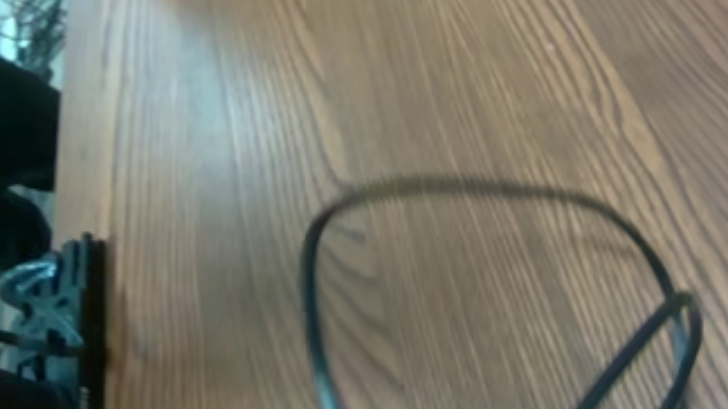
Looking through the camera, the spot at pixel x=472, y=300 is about 38.1 centimetres away.
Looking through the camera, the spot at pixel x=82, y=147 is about 62.1 centimetres away.
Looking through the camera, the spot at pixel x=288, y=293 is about 43.7 centimetres away.
